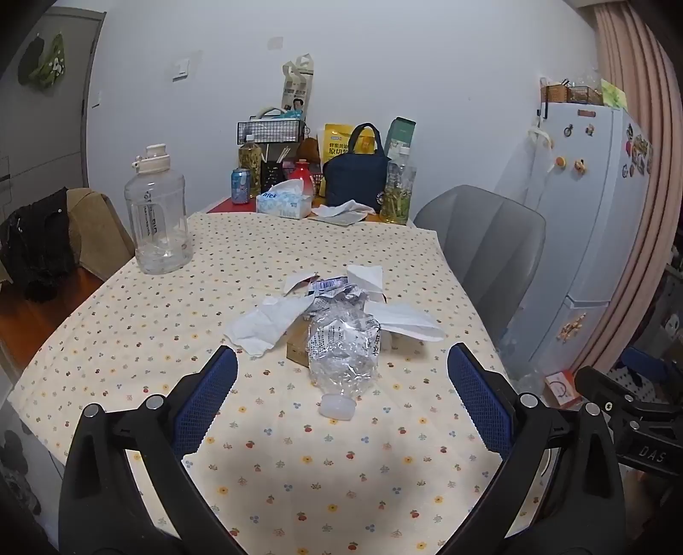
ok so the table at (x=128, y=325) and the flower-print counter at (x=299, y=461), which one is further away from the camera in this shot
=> It would be the table.
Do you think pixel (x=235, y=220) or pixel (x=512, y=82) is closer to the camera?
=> Pretty sure it's pixel (x=235, y=220).
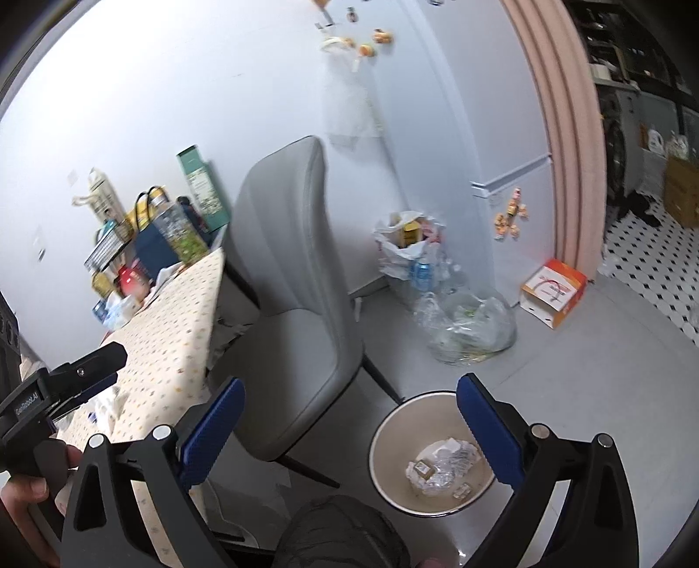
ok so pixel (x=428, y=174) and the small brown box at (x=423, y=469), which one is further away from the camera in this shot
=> It would be pixel (x=428, y=174).
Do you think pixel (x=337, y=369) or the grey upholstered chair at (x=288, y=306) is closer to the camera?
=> Pretty sure it's pixel (x=337, y=369).
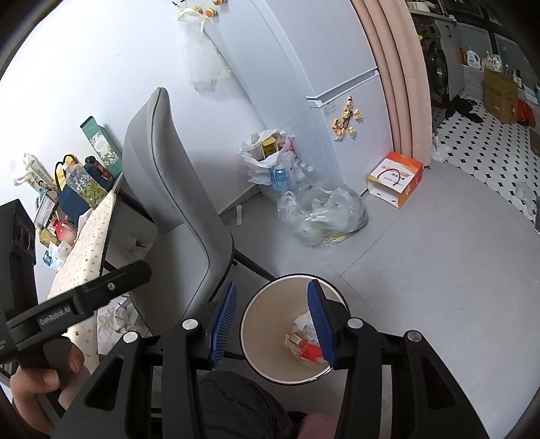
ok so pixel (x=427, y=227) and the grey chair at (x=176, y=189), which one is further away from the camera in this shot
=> It would be pixel (x=427, y=227).
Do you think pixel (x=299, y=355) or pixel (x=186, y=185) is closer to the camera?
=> Pretty sure it's pixel (x=186, y=185).
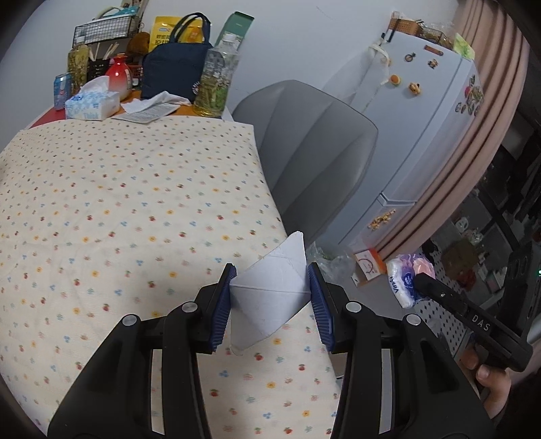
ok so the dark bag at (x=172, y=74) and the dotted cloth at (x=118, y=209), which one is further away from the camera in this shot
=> It would be the dark bag.
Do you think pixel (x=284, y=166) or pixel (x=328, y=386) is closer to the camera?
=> Pretty sure it's pixel (x=328, y=386).
